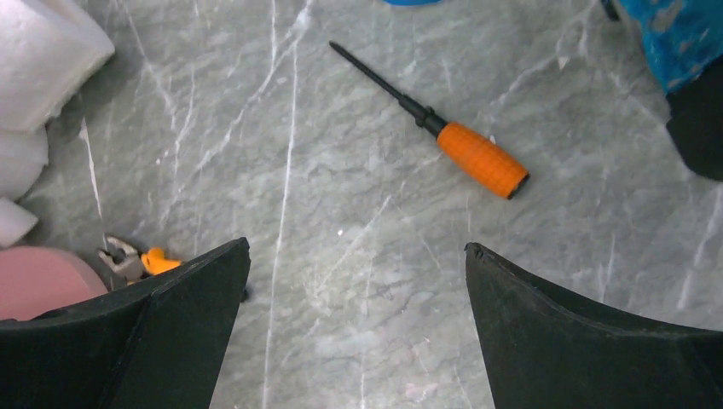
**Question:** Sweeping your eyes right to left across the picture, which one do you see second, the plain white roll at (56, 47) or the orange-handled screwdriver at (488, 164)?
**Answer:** The plain white roll

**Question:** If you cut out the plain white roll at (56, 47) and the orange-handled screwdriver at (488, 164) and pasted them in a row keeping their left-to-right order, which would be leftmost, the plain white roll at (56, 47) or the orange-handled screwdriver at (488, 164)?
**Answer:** The plain white roll

